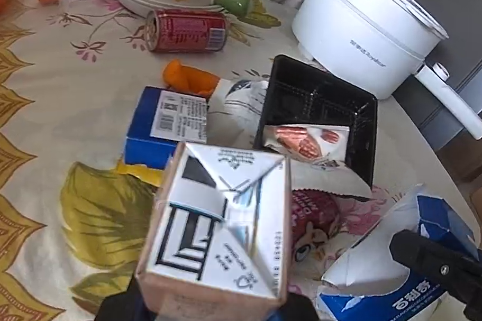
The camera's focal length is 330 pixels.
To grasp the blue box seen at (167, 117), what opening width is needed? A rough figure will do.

2 inches.

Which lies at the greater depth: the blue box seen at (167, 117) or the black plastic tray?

The black plastic tray.

